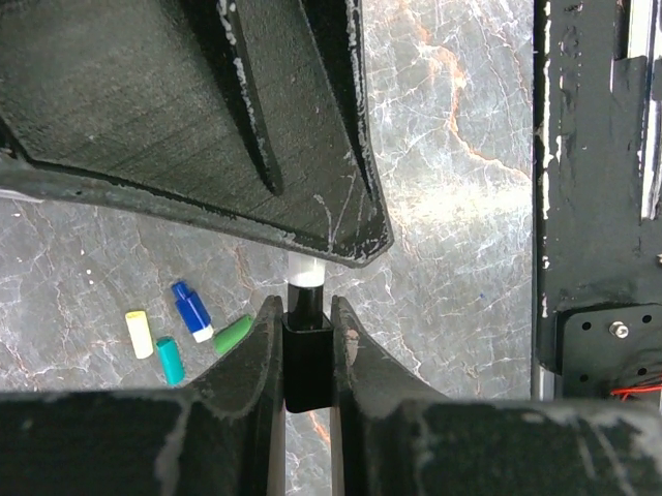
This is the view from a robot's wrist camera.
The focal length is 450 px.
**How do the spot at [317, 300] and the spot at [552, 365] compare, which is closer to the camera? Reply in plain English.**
The nearer one is the spot at [317, 300].

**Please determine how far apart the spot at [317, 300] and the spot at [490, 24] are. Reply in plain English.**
Somewhere around 22 cm.

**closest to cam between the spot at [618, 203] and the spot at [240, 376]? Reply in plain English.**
It's the spot at [240, 376].

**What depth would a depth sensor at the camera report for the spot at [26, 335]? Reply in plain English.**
It's roughly 30 cm from the lens.

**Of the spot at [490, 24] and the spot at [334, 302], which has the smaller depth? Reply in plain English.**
Should be the spot at [334, 302].

